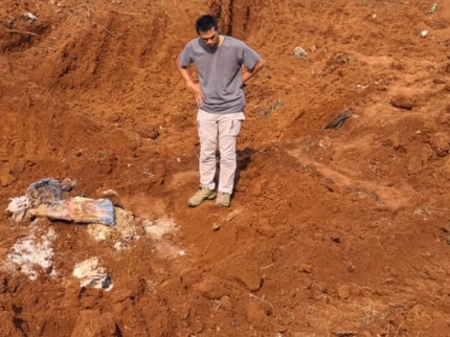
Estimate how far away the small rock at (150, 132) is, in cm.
818.8
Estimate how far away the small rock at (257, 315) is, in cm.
491.8
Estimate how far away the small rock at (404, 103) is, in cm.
795.7
